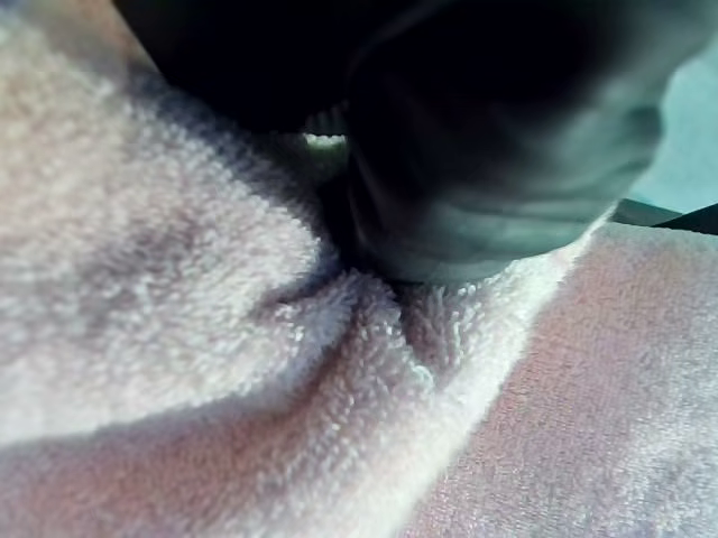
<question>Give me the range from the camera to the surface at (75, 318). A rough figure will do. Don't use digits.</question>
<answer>Seven centimetres.</answer>
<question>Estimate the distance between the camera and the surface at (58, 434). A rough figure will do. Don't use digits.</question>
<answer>Seven centimetres.</answer>
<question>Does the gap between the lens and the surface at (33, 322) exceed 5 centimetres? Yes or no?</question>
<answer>Yes.</answer>
